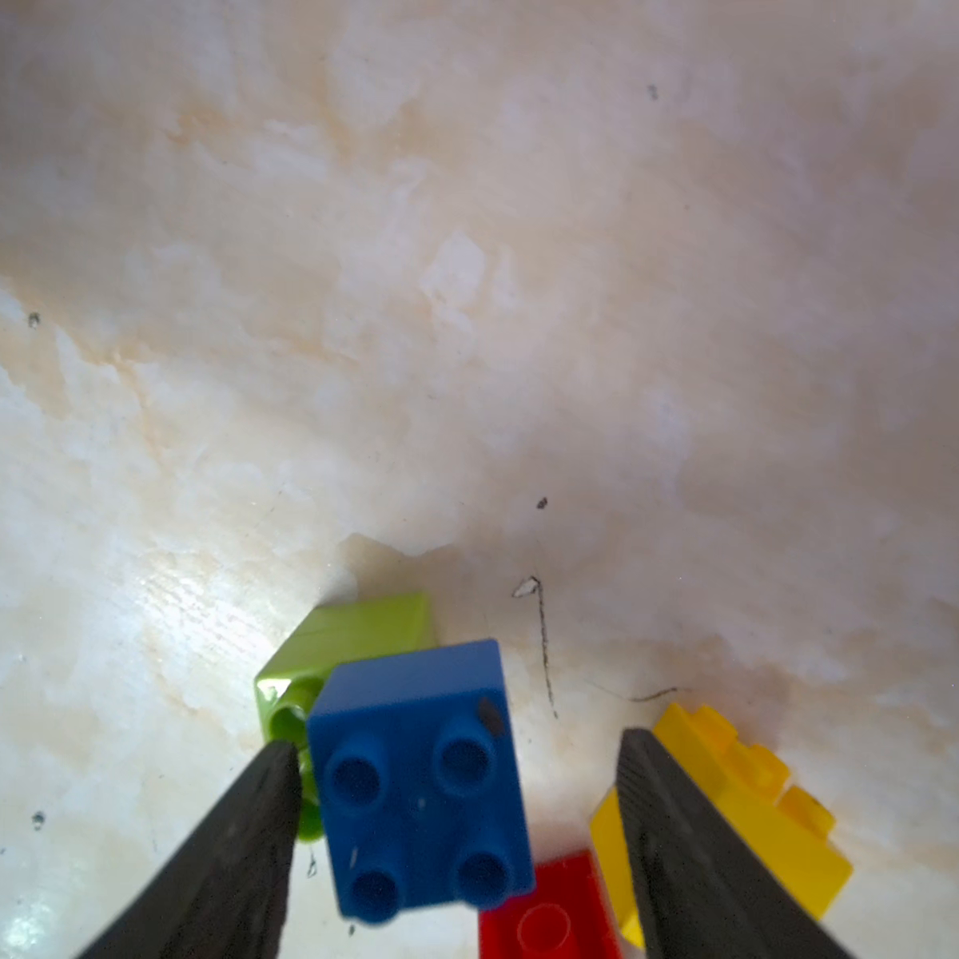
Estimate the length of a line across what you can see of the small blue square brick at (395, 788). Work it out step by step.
Actual span ≈ 3.0 cm
Opposite edges: (320, 801), (516, 769)
Apparent span = √((516 − 320)² + (801 − 769)²) = 199 px
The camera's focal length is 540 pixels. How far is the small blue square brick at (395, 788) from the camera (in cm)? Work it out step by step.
Distance from the camera = focal length × actual span / apparent span = 540 × 3.0 / 199 = 8.1 cm
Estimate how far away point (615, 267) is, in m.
0.14
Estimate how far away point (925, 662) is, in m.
0.14
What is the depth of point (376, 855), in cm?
8.0
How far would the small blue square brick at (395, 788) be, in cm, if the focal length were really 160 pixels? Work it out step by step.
Distance from the camera = focal length × actual span / apparent span = 160 × 3.0 / 199 = 2.4 cm
